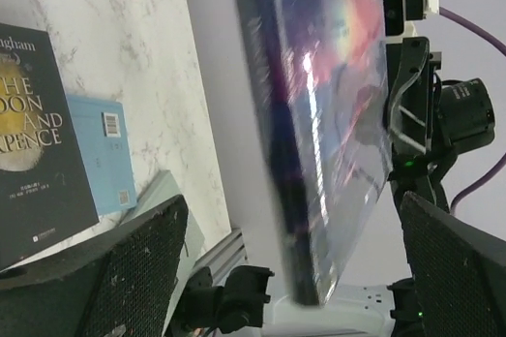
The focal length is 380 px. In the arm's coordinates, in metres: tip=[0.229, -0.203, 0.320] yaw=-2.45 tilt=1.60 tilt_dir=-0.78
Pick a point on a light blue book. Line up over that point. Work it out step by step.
Light blue book: pixel (98, 119)
Spot straight below the gripper: (291, 198)
Error right in the image ≈ 0.111 m (measured in the arm's xy plane; from this camera angle, the point appears left of the landing spot)
Error up in the image ≈ 0.280 m
Image right, in the arm's axes = (cos(yaw), sin(yaw)) = (cos(-2.45), sin(-2.45)) = (-0.770, -0.638)
Image up, in the arm's axes = (-sin(yaw), cos(yaw)) = (0.638, -0.770)
Move = error right × image right + error up × image up = 0.111 × (-0.770, -0.638) + 0.280 × (0.638, -0.770) = (0.093, -0.286) m
Goal = tip + move = (0.229, -0.203) + (0.093, -0.286) = (0.322, -0.489) m
Distance to move = √(0.093² + (-0.286)²) = 0.301 m
Already lined up (within 0.02 m)? 0.301 ≥ 0.02, so no
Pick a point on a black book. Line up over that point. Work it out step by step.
Black book: pixel (37, 202)
Spot straight below the gripper: (291, 198)
Error right in the image ≈ 0.087 m (measured in the arm's xy plane; from this camera angle, the point appears left of the landing spot)
Error up in the image ≈ 0.125 m
Image right, in the arm's axes = (cos(yaw), sin(yaw)) = (cos(-2.45), sin(-2.45)) = (-0.770, -0.638)
Image up, in the arm's axes = (-sin(yaw), cos(yaw)) = (0.638, -0.770)
Move = error right × image right + error up × image up = 0.087 × (-0.770, -0.638) + 0.125 × (0.638, -0.770) = (0.013, -0.152) m
Goal = tip + move = (0.229, -0.203) + (0.013, -0.152) = (0.242, -0.355) m
Distance to move = √(0.013² + (-0.152)²) = 0.153 m
Already lined up (within 0.02 m)? 0.153 ≥ 0.02, so no
